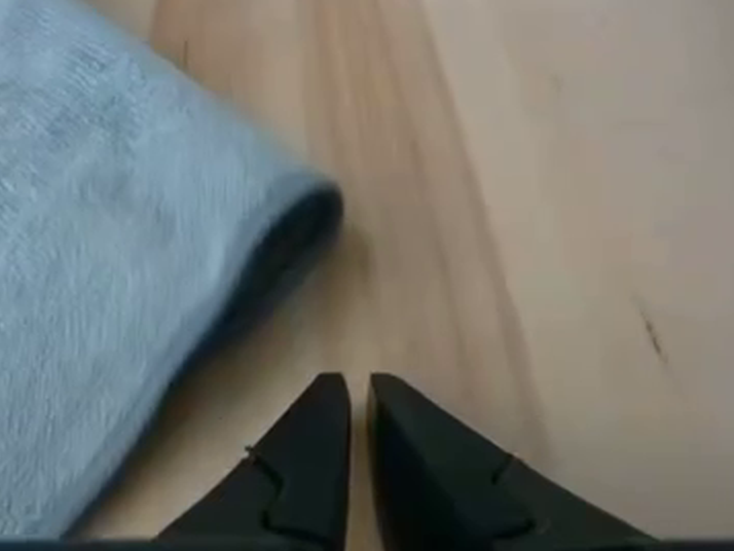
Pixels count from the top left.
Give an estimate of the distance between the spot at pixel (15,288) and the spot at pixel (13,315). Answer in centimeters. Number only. 0.6
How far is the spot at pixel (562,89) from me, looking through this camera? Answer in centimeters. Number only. 13.4
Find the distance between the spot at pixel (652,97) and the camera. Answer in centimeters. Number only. 12.9
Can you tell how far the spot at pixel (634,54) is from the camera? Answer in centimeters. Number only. 13.4
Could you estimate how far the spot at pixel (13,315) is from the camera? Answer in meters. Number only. 0.131
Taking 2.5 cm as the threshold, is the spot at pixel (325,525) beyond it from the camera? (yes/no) yes
